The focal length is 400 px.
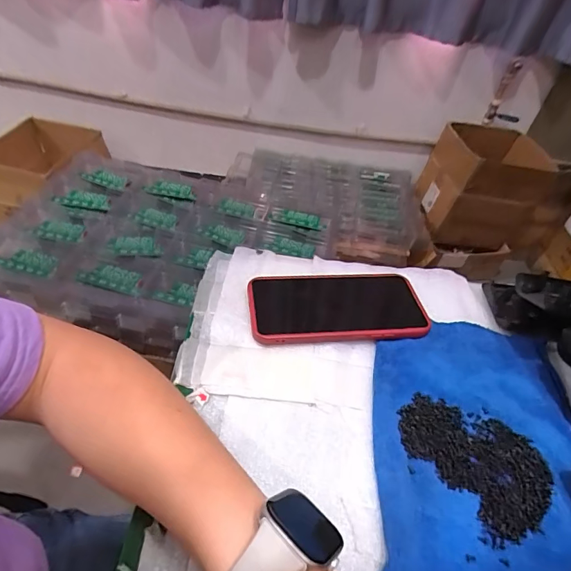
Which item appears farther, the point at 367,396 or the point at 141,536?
the point at 367,396

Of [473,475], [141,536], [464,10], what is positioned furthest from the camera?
[464,10]

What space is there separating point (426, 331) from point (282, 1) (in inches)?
56.57

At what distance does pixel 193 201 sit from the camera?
940mm

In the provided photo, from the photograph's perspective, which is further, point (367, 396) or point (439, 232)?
point (439, 232)

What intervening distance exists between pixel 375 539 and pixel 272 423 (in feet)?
0.330

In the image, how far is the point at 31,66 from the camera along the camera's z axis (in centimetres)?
138.8

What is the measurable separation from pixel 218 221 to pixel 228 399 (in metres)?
0.675

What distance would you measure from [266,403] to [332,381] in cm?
5.8

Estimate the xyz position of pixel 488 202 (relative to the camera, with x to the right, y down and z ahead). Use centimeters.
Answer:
(66.7, -27.3, 133.4)

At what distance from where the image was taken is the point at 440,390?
13.09 inches

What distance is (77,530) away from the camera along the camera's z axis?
411 millimetres

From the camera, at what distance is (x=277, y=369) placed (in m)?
0.334

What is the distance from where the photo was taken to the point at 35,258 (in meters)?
0.745

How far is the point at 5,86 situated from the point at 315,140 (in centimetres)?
113.1

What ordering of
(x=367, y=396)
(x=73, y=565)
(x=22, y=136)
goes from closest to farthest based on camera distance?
(x=367, y=396) → (x=73, y=565) → (x=22, y=136)

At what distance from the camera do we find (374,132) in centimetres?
148.9

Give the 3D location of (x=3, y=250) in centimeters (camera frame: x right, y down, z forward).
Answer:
(-52.5, -6.6, 75.2)

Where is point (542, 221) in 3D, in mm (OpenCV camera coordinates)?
(1007, -252, 1586)

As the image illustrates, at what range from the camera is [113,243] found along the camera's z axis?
2.715 feet

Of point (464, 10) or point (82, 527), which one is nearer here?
point (82, 527)

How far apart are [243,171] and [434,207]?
28.30 inches

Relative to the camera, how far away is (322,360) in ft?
1.138
